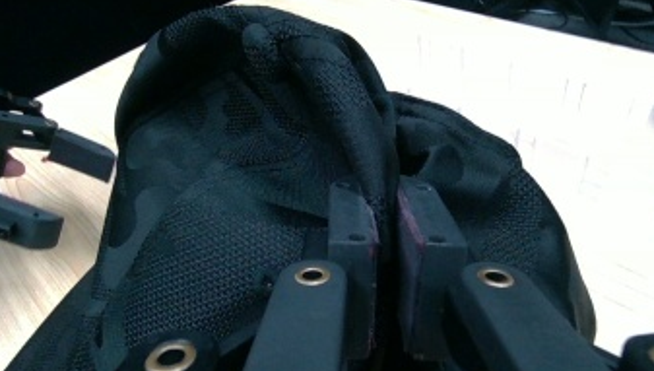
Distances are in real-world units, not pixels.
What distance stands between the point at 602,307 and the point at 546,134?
0.493 ft

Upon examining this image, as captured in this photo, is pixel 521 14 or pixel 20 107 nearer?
pixel 20 107

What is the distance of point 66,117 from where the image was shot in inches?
17.65

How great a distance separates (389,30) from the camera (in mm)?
481

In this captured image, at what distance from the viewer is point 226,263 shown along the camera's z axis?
91mm

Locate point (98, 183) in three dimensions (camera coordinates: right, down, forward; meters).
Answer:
(-0.194, -0.001, 0.364)

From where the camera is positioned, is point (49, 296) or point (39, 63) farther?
point (39, 63)

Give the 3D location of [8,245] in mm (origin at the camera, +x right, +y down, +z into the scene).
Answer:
(-241, 46, 327)

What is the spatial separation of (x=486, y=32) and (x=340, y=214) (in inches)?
17.09

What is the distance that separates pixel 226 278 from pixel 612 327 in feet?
0.71

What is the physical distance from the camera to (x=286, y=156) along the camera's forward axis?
112mm

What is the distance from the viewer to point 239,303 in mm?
87

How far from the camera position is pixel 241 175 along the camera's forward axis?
0.11 meters

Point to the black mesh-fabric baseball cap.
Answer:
[255, 204]

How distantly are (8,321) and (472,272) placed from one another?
321 millimetres

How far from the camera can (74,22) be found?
91.3cm

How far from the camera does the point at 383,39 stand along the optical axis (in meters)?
0.47
